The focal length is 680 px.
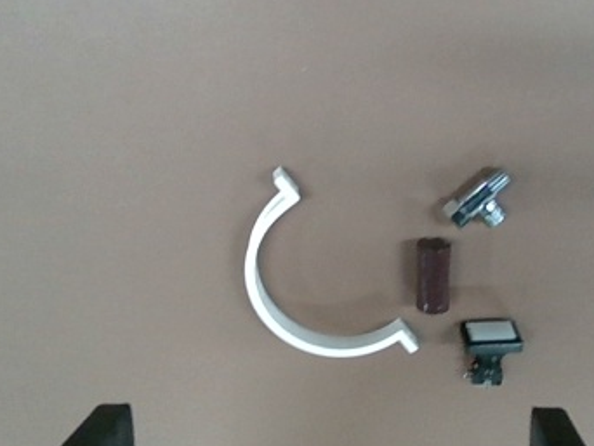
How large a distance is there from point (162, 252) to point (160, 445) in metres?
0.196

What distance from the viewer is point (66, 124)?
556 mm

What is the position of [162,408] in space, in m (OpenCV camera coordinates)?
(-0.122, 0.171, 0.645)

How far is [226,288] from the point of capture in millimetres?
601

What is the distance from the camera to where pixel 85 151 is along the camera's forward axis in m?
0.563

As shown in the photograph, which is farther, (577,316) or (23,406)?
(23,406)

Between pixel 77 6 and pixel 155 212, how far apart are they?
6.80 inches

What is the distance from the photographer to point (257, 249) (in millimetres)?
586

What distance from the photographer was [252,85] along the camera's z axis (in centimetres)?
53.9

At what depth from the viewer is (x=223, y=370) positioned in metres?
0.629

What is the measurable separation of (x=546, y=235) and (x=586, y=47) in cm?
16.4

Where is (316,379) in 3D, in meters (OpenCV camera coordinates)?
(0.020, 0.143, 0.629)

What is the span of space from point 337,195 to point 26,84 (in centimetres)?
26.0

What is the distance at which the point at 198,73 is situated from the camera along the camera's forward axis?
0.538 metres

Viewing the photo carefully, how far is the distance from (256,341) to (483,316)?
207 mm

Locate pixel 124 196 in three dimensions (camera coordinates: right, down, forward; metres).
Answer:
(-0.141, -0.022, 0.575)

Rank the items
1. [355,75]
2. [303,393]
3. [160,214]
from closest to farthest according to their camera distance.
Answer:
1. [355,75]
2. [160,214]
3. [303,393]

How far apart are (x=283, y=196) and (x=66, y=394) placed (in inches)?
11.04

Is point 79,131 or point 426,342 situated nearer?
point 79,131

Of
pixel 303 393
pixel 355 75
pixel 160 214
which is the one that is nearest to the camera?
pixel 355 75

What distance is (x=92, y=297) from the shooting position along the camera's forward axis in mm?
608

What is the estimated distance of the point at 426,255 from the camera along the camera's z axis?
0.558 meters

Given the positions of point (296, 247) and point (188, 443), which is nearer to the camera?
point (296, 247)
